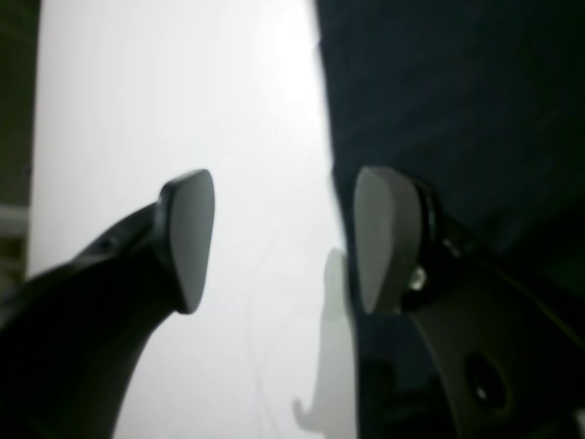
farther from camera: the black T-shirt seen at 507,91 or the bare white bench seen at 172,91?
The bare white bench sits farther back.
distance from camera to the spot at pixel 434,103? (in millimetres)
The depth is 182 millimetres.
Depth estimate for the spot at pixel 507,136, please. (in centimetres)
I'd estimate 16.0 centimetres.
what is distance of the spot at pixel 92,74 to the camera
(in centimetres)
Roughly 45.9 centimetres from the viewpoint.
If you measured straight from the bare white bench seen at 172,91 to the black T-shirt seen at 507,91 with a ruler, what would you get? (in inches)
~11.6 inches
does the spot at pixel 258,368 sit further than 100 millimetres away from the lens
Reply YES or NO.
YES.
